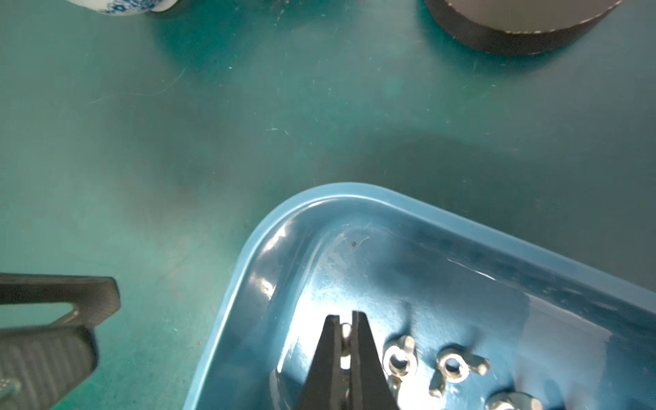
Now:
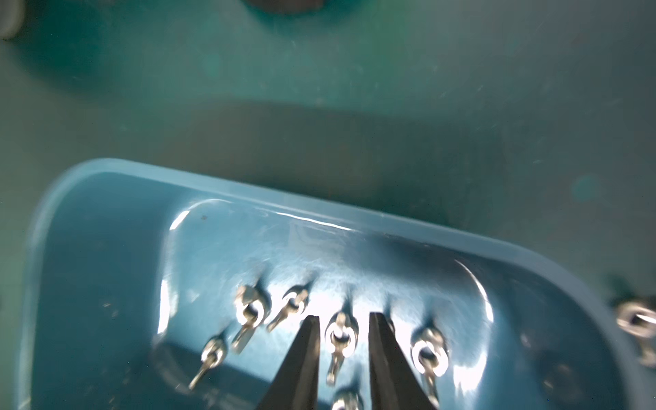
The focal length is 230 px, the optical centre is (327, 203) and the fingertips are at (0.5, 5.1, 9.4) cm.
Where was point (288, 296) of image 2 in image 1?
[449, 357]
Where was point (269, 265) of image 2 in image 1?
[425, 314]
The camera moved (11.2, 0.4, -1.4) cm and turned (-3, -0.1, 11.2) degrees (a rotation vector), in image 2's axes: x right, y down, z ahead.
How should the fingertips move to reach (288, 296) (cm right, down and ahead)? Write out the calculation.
In image 1: (449, 357)
Lens distortion: small
Corrected for the turn = (449, 357) rotated by (3, 0.1, -11.2) degrees = (472, 315)
Parallax in x = 472 - 288 = 184 px
Pixels from centre = 472 - 327 = 145 px
Depth = (focal length · move right - pixels from centre · move ahead) / parallax = (230 · 11.2 - 145 · (-1.4)) / 184 = (2576 - (-203)) / 184 = 2779 / 184 = 15.1 cm
Right of the camera ≈ -2.6 cm
Down from the camera ≈ 5.7 cm
Offset = (right, down, depth) - fingertips = (-2.6, 5.7, 15.1) - (0.5, 5.1, 9.4) = (-3.1, 0.6, 5.7) cm
Would the fingertips close on that exact spot? no
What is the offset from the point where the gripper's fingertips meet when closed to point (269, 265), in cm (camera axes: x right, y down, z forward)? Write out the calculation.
In image 1: (425, 314)
Lens distortion: small
Corrected for the turn = (425, 314) rotated by (3, 0.1, -11.2) degrees = (442, 279)
Parallax in x = 442 - 269 = 173 px
Pixels from centre = 442 - 327 = 115 px
Depth = (focal length · move right - pixels from centre · move ahead) / parallax = (230 · 11.2 - 115 · (-1.4)) / 173 = (2576 - (-161)) / 173 = 2737 / 173 = 15.8 cm
Right of the camera ≈ -4.0 cm
Down from the camera ≈ 4.0 cm
Offset = (right, down, depth) - fingertips = (-4.0, 4.0, 15.8) - (0.5, 5.1, 9.4) = (-4.5, -1.1, 6.4) cm
Would the fingertips close on that exact spot? no
